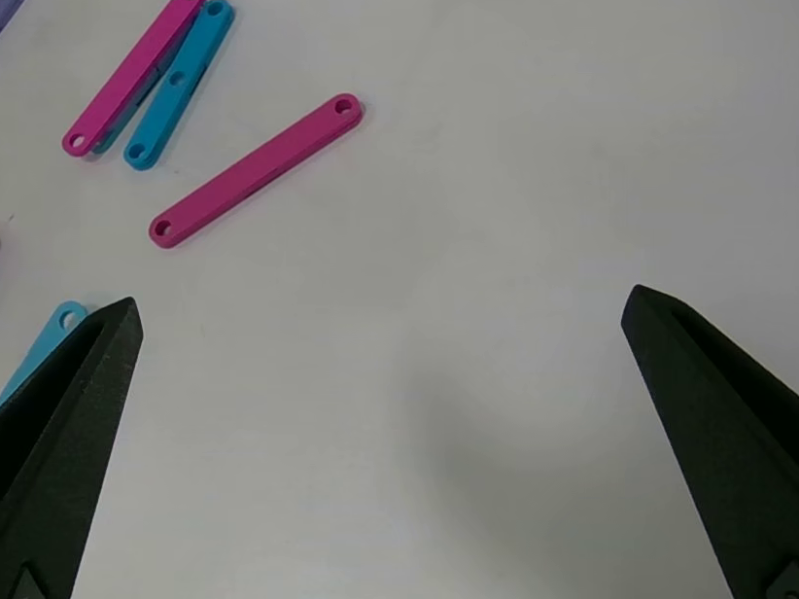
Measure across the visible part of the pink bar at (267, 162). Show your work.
Actual size ≈ 12.8 cm
Endpoints: (153, 239), (358, 102)
Size in pixels = √((358 - 153)² + (239 - 102)²) = 247 px
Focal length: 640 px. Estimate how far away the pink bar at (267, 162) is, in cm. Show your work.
Depth = focal length × actual size / size in pixels = 640 × 12.8 / 247 = 33.2 cm
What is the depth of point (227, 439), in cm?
28.6
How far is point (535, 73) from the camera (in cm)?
31.3
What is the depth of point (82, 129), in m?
0.358
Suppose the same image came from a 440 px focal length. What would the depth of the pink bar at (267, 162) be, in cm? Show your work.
Depth = focal length × actual size / size in pixels = 440 × 12.8 / 247 = 22.8 cm
